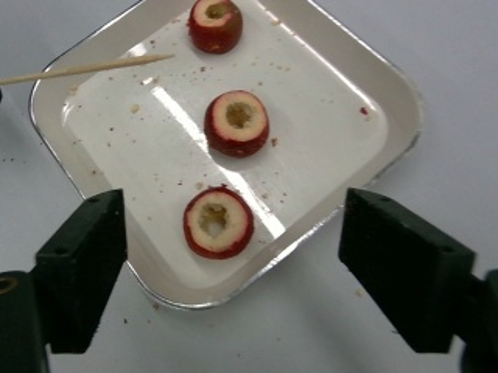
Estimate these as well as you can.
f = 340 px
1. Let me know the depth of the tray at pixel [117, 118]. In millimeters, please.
181 mm.
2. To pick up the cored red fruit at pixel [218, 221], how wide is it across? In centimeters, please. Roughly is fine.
3 cm.
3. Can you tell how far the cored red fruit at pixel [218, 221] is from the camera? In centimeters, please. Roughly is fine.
14 cm.
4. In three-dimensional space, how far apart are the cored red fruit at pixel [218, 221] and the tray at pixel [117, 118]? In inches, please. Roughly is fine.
3 in.
